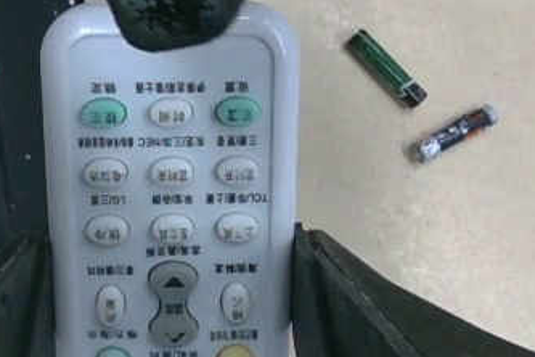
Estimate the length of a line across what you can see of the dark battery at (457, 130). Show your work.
Physical size ≈ 4.6 cm
Edges: (408, 157), (494, 111)
Size in the image = √((494 − 408)² + (157 − 111)²) = 98 px
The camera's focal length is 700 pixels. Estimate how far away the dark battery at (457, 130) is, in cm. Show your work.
Depth = focal length × physical size ÷ size in the image = 700 × 4.6 ÷ 98 = 32.9 cm
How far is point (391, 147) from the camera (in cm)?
31.6
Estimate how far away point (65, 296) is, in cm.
13.6
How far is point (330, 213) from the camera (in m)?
0.31
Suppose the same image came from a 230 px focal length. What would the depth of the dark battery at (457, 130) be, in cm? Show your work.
Depth = focal length × physical size ÷ size in the image = 230 × 4.6 ÷ 98 = 10.8 cm
